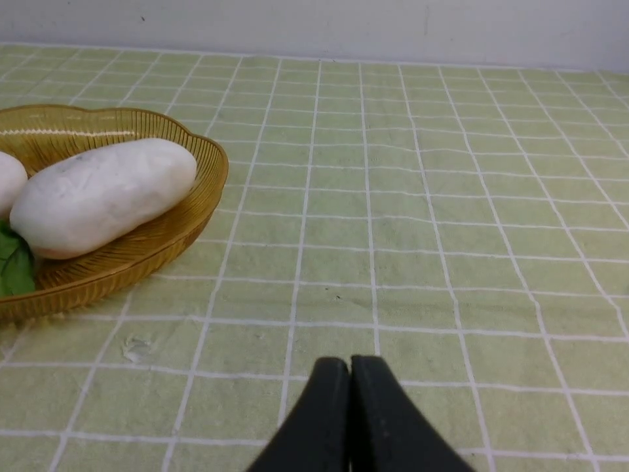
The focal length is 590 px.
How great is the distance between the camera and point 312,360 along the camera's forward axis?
1.040ft

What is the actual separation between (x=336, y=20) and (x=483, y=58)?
0.192m

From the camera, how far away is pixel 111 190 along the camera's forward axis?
1.194ft

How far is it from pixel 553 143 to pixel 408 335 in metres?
0.327

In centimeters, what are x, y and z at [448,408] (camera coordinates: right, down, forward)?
(6.7, 8.6, 29.4)

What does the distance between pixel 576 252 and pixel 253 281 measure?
8.96 inches

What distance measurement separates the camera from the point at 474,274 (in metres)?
0.388

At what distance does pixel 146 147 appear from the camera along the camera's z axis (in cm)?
39.4

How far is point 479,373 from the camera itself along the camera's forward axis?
31.4 cm

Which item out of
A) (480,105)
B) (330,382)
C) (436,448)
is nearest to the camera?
(436,448)

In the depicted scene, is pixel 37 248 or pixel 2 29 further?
pixel 2 29

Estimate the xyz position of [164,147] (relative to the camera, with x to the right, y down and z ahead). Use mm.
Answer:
(-99, -58, 397)

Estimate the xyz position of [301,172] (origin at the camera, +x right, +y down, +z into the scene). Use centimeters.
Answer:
(-1.1, -5.4, 49.9)

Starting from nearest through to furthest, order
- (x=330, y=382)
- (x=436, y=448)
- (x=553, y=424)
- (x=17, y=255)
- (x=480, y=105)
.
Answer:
(x=436, y=448) < (x=330, y=382) < (x=553, y=424) < (x=17, y=255) < (x=480, y=105)

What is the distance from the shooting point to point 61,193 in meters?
0.350

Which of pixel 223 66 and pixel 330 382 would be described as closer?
pixel 330 382

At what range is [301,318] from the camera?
0.345 meters

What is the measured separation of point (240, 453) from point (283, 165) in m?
0.285

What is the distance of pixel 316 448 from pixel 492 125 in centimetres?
56.6

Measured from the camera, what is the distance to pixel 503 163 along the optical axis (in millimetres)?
530

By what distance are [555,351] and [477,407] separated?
2.66 inches

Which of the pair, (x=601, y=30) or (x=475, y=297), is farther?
(x=601, y=30)

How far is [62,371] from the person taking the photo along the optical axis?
12.06 inches
